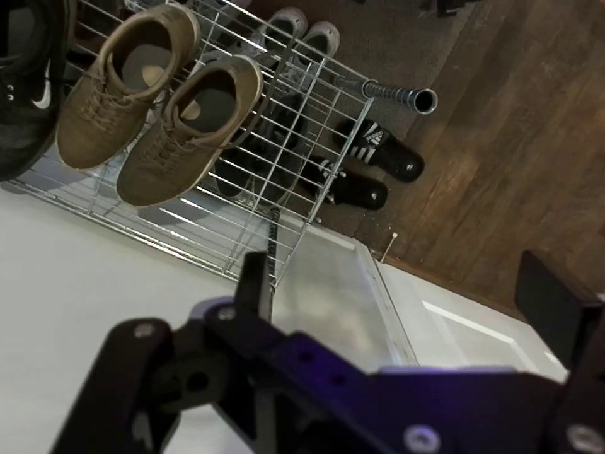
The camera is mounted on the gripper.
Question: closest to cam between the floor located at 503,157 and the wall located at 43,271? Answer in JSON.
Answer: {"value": "wall"}

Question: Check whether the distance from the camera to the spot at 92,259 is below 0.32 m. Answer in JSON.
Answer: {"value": false}

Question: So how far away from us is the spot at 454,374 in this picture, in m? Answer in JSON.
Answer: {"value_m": 0.097}

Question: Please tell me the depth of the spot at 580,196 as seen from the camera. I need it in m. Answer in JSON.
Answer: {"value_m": 1.438}

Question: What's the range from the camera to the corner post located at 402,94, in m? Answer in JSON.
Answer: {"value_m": 0.490}

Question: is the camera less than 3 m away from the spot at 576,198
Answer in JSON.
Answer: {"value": true}

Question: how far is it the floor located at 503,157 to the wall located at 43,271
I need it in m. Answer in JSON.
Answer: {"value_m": 1.247}

